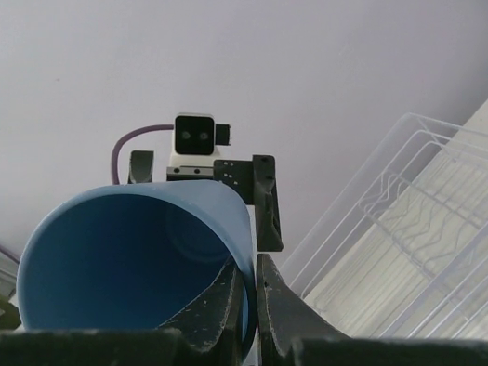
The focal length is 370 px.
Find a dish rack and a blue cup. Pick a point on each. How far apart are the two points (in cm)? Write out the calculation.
Dish rack: pixel (443, 250), depth ≈ 54.3 cm
Blue cup: pixel (124, 254), depth ≈ 18.3 cm
Gap in the image plane ≈ 34.5 cm
Depth gap = 54.3 - 18.3 = 36.0 cm
Distance = sqrt(gap in the image plane^2 + depth gap^2) = sqrt(34.5^2 + 36.0^2) = 49.9 cm
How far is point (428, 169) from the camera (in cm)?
67.7
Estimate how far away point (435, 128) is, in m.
0.723
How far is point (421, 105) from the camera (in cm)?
70.3
